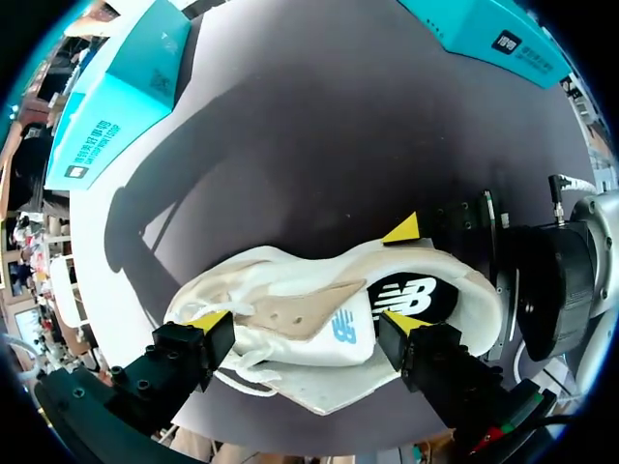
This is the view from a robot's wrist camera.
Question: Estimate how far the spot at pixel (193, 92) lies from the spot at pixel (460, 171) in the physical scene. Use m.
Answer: 0.353 m

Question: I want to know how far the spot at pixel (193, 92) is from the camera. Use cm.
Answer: 20.2 cm

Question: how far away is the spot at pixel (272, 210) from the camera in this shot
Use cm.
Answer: 19.6 cm

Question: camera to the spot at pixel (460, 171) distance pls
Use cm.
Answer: 16.5 cm

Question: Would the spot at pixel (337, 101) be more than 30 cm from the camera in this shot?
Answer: No

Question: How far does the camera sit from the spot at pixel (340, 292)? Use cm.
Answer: 9.8 cm

